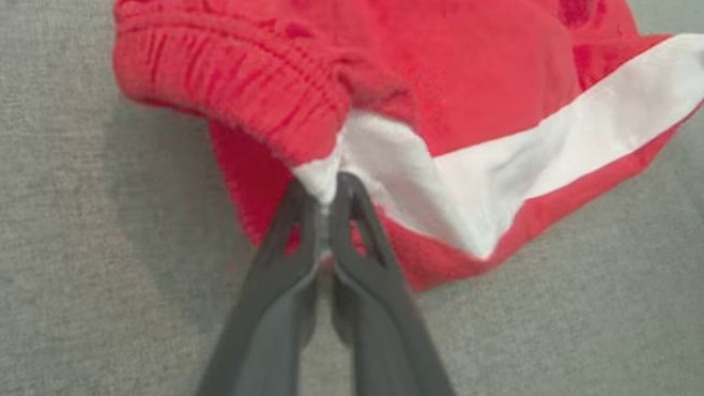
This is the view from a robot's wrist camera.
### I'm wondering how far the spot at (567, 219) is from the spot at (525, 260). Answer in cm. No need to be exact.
About 3 cm

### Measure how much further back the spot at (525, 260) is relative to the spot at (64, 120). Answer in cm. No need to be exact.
About 7 cm

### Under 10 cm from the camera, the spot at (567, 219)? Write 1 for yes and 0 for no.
0

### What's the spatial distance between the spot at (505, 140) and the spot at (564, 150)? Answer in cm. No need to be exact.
About 6 cm

